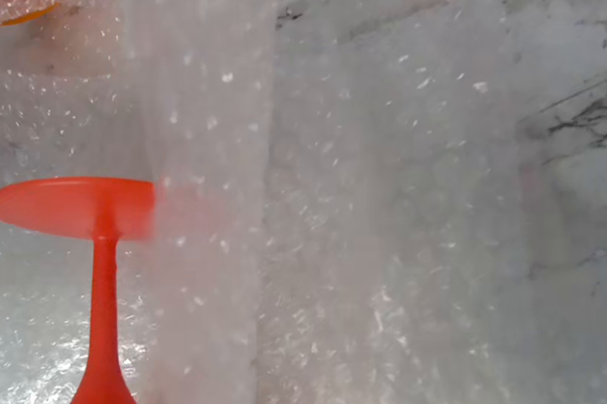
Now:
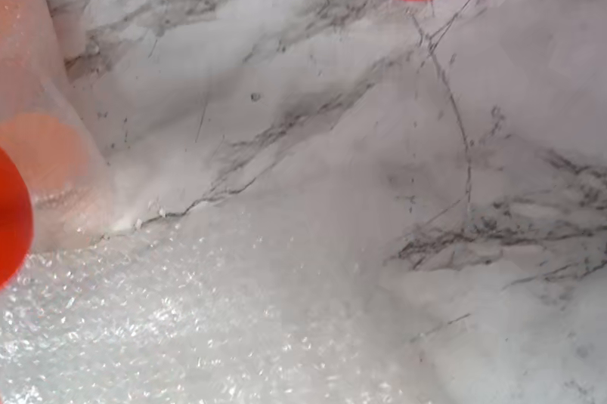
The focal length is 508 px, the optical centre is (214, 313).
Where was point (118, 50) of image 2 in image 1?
out of view
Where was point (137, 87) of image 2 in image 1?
out of view
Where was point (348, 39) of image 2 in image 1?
out of view
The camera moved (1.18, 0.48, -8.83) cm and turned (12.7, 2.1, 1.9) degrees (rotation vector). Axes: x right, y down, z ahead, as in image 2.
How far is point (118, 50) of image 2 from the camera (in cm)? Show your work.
In image 1: out of view, so can't triangulate
Depth by eye ≈ 38.7 cm
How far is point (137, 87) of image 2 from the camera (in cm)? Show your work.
In image 1: out of view, so can't triangulate
Depth by eye ≈ 37.1 cm
